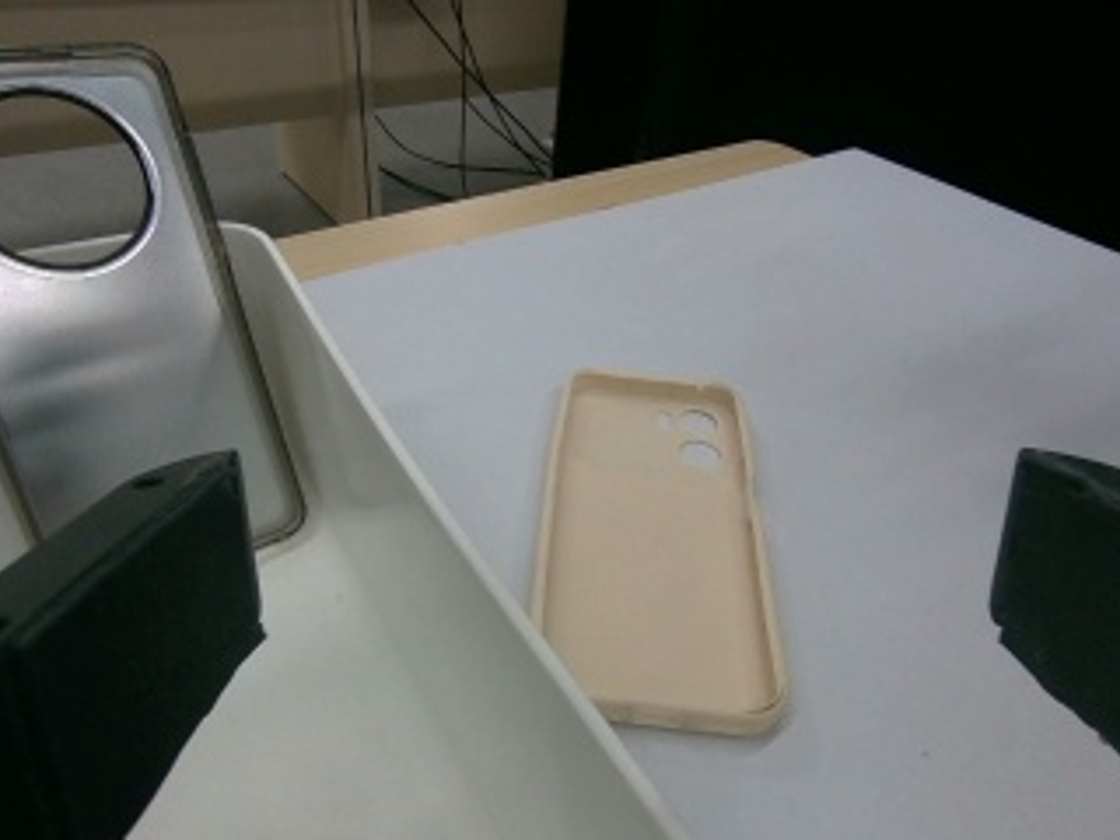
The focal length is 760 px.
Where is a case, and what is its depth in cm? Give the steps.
Location: (652, 596)
Endpoints: (542, 541), (765, 561)
Size in pixels = sqrt((765 - 542)**2 + (561 - 541)**2) = 224 px
Real size ~ 8.3 cm
Depth = focal length * real size / size in pixels = 760 * 8.3 / 224 = 28.2 cm
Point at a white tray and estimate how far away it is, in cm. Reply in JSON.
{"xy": [407, 726], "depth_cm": 22.0}
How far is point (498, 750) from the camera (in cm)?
17.5
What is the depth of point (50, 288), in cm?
22.6
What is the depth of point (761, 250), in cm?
49.0
